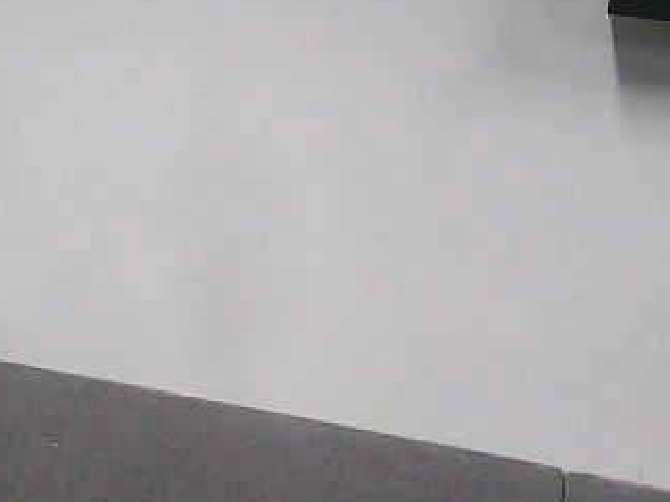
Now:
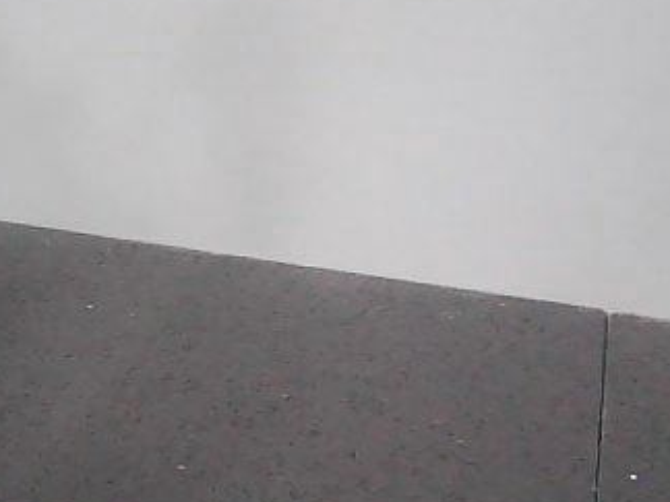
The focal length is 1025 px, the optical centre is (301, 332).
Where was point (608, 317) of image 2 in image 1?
[565, 475]
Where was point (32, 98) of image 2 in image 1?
[13, 239]
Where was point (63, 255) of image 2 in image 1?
[31, 391]
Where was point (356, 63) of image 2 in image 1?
[328, 223]
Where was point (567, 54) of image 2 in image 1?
[527, 226]
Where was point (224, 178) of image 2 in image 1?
[196, 324]
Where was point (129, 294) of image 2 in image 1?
[95, 434]
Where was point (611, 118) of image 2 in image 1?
[567, 287]
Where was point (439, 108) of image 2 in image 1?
[405, 269]
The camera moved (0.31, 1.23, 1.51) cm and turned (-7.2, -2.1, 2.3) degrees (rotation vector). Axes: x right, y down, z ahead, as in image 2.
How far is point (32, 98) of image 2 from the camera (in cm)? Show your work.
Match in image 1: (13, 239)
Lens distortion: small
Corrected for the turn = (13, 239) rotated by (7.2, 2.1, -2.3) degrees = (42, 120)
Disparity in y = 120 − 98 = 22 px
Pixels from centre = 120 − 332 = -212 px
Depth = (focal length × move down − pixels from centre × move ahead) / disparity = (1025 × 1.23 − (-212) × 1.51) / 22 = (1260.75 − (-320.12)) / 22 = 1580.87 / 22 = 71.9 cm
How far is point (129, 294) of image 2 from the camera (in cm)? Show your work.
Match in image 1: (95, 434)
Lens distortion: small
Corrected for the turn = (95, 434) rotated by (7.2, 2.1, -2.3) degrees = (136, 312)
Disparity in y = 312 − 294 = 18 px
Pixels from centre = 312 − 332 = -20 px
Depth = (focal length × move down − pixels from centre × move ahead) / disparity = (1025 × 1.23 − (-20) × 1.51) / 18 = (1260.75 − (-30.2)) / 18 = 1290.95 / 18 = 71.7 cm
